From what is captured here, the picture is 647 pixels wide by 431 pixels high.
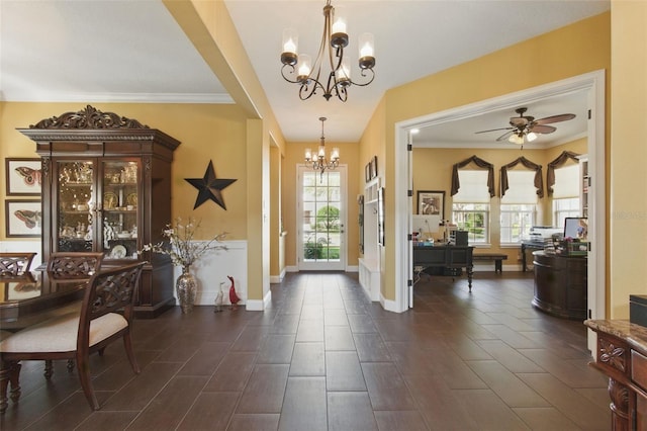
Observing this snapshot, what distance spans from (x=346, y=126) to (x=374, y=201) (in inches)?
65.0

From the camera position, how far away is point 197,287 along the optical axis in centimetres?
413

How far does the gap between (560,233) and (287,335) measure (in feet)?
20.1

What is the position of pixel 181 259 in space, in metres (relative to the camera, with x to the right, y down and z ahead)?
(-1.93, 0.60, 3.89)

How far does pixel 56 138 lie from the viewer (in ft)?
11.7

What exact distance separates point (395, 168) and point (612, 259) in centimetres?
248

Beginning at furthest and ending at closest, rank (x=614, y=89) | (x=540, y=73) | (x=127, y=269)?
(x=540, y=73), (x=127, y=269), (x=614, y=89)

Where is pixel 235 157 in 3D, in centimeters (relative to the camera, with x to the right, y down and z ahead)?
(-129, -85, 417)

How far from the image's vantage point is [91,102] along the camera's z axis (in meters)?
4.11

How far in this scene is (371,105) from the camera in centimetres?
450

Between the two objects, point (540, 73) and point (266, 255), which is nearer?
point (540, 73)

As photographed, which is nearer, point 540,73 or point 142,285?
point 540,73

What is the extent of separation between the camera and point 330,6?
1974mm

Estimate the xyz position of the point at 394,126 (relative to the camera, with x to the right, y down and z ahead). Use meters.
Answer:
(0.97, -1.21, 3.90)

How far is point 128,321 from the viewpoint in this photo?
2.35 metres

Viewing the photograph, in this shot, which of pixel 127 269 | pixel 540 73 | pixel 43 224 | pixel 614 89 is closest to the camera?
pixel 614 89

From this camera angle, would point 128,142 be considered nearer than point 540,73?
No

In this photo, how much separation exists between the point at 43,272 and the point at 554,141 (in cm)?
883

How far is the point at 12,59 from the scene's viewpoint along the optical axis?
3236 millimetres

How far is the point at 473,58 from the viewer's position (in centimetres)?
316

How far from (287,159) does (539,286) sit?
17.0ft

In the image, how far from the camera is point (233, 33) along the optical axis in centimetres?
258

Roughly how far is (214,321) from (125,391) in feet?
4.66
